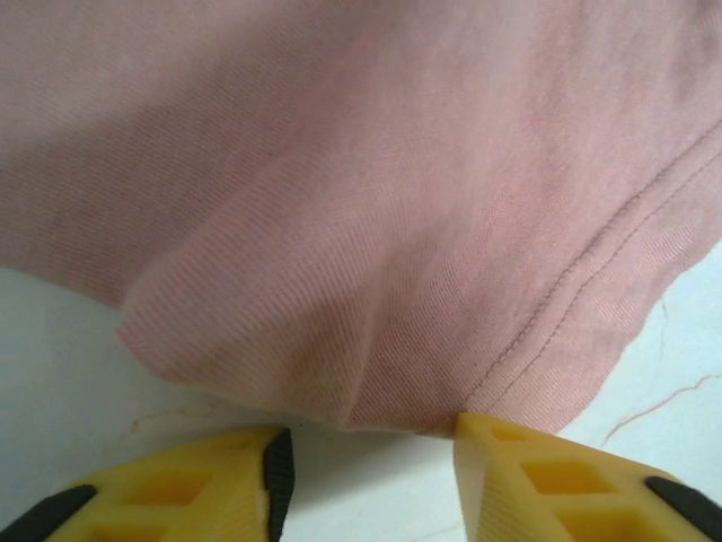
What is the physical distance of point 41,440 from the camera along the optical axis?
0.07 m

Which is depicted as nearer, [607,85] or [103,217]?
[103,217]

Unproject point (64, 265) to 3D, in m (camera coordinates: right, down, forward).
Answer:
(-0.047, -0.001, 0.069)

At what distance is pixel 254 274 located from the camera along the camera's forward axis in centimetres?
6.7

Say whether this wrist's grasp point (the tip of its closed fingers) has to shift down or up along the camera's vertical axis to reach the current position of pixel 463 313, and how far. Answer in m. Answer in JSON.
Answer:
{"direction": "up", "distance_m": 0.026}

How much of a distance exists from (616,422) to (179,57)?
0.430 ft

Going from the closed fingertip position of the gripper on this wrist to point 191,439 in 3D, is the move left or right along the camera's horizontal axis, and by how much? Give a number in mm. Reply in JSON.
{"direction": "left", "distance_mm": 34}

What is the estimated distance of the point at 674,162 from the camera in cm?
10.4

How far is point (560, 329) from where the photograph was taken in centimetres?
10.1

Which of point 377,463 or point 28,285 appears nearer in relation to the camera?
point 28,285

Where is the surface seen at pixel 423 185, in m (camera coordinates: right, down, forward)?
(0.011, -0.015, 0.078)

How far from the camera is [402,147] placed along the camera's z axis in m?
0.07

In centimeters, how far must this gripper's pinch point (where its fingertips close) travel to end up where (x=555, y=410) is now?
4.6

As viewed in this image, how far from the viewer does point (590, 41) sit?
0.09 metres

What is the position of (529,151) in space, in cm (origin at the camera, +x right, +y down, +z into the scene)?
(3.5, -2.5, 9.2)

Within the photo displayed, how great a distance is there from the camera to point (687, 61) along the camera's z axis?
3.90 inches

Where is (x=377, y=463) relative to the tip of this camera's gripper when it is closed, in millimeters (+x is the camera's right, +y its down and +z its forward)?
(2, 7, 3)

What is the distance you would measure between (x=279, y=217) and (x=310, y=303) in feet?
0.05

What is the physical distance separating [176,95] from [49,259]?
33 mm

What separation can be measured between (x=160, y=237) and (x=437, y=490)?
0.08m

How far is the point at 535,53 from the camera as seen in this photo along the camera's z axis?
0.287ft

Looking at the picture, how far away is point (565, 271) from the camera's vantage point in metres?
0.10

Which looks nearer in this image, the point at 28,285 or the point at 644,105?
the point at 28,285

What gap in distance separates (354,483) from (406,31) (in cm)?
8.9

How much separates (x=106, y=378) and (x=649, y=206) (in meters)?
0.12
